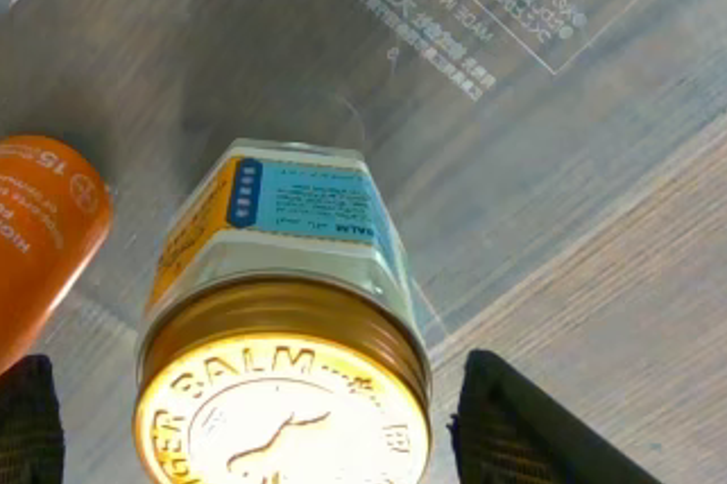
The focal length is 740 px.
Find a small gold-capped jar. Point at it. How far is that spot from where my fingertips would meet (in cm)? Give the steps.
Where the fingertips would meet: pixel (256, 392), depth ≈ 9.5 cm
Small gold-capped jar: pixel (279, 426), depth ≈ 8.9 cm
Forward = object depth − fingertip depth = 8.9 − 9.5 = -0.6 cm
Right of the fingertips ≈ 0.3 cm
Down from the fingertips ≈ 0.2 cm
Total distance = √(forward² + right² + down²) = √((-0.6)² + 0.3² + 0.2²) = 0.7 cm
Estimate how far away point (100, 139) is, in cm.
14.0
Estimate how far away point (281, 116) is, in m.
0.136
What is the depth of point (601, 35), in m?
0.126
